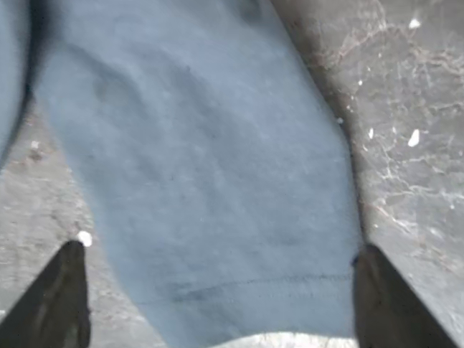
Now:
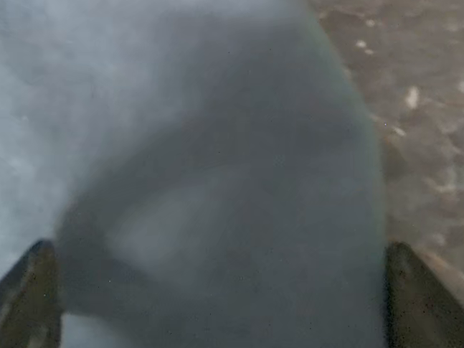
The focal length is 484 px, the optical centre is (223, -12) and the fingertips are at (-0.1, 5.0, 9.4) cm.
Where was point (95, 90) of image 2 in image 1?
[230, 119]
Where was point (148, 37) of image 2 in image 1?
[251, 99]
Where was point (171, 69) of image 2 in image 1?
[260, 114]
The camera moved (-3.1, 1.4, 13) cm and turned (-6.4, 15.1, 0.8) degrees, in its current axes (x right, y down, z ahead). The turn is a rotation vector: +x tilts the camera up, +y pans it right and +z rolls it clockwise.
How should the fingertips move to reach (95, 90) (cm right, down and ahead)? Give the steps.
Match in image 1: (230, 119)
Lens distortion: small, but non-square pixels can throw off triangulation
Depth ~ 9.6 cm
Right of the camera = (x - centre x) * depth / focal length = (95 - 223) * 9.6 / 484 = -2.5 cm
Down from the camera = (y - centre y) * depth / focal length = (90 - (-12)) * 9.6 / 484 = 2.0 cm
From the fingertips = (right, down, depth) - fingertips = (-2.5, 2.0, 9.6) - (-0.1, 5.0, 9.4) = (-2.4, -3.0, 0.2) cm
Between the fingers? no
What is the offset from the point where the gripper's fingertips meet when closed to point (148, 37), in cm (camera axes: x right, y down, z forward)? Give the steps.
Match in image 1: (251, 99)
Lens distortion: small, but non-square pixels can throw off triangulation
Depth ~ 9.5 cm
Right of the camera = (x - centre x) * depth / focal length = (148 - 223) * 9.5 / 484 = -1.5 cm
Down from the camera = (y - centre y) * depth / focal length = (37 - (-12)) * 9.5 / 484 = 1.0 cm
From the fingertips = (right, down, depth) - fingertips = (-1.5, 1.0, 9.5) - (-0.1, 5.0, 9.4) = (-1.4, -4.0, 0.1) cm
Between the fingers? no
